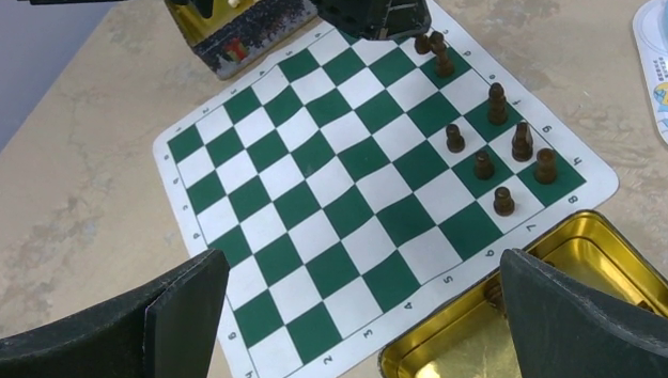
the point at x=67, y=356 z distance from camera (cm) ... 7.3
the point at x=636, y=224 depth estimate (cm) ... 31.0
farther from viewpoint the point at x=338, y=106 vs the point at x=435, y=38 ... point at x=338, y=106
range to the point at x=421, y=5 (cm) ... 38.1
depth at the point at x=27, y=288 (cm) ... 50.5
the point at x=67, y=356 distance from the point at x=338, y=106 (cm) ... 40.2
